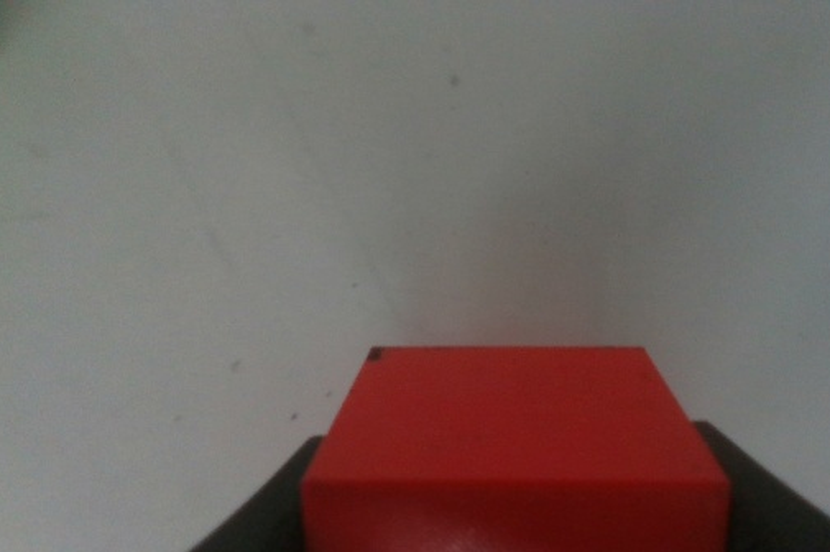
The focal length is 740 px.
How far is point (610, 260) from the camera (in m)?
0.155
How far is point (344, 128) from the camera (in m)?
0.150
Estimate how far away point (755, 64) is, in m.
0.150
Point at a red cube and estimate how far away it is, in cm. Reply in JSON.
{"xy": [513, 473], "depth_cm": 9.2}
